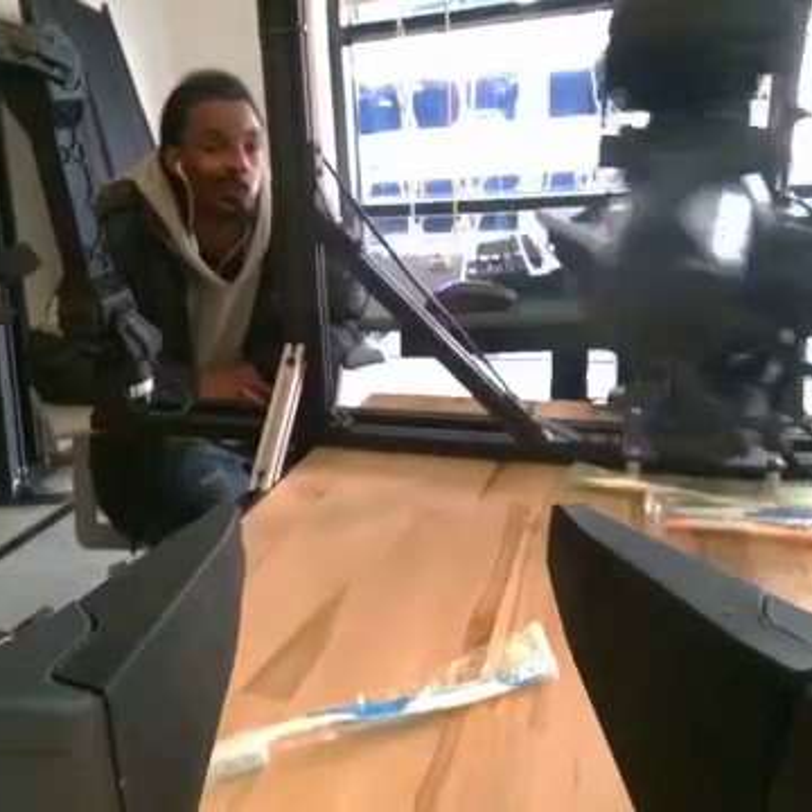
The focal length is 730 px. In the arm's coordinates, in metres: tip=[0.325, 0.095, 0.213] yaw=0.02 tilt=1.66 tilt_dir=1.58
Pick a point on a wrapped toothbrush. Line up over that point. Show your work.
Wrapped toothbrush: at (382, 707)
Spot straight below the gripper: below the image
Error right in the image ≈ -0.001 m
Error up in the image ≈ 0.224 m
Image right, in the arm's axes = (cos(yaw), sin(yaw)) = (cos(0.02), sin(0.02)) = (1.000, 0.020)
Image up, in the arm's axes = (-sin(yaw), cos(yaw)) = (-0.020, 1.000)
Move = error right × image right + error up × image up = -0.001 × (1.000, 0.020) + 0.224 × (-0.020, 1.000) = (-0.005, 0.224) m
Target = tip + move = (0.325, 0.095) + (-0.005, 0.224) = (0.320, 0.319) m
Distance to move = √((-0.005)² + 0.224²) = 0.224 m
Lined up to begin with (within 0.02 m)? 0.224 ≥ 0.02, so no
